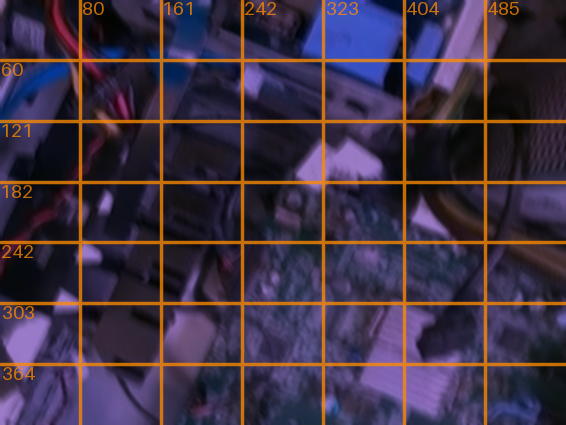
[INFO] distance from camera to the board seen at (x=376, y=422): 13.8 inches
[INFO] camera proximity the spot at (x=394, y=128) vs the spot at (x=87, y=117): the spot at (x=87, y=117)
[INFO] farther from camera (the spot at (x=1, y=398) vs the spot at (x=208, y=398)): the spot at (x=208, y=398)
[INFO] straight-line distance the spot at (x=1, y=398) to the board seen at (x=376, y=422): 7.9 inches
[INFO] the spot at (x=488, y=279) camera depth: 13.8 inches
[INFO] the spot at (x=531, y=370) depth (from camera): 13.9 inches
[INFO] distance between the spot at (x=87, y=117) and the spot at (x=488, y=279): 9.5 inches
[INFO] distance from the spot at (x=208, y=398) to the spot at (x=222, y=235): 3.2 inches
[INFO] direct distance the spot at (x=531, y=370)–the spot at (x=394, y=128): 5.9 inches
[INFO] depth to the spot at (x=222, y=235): 13.1 inches
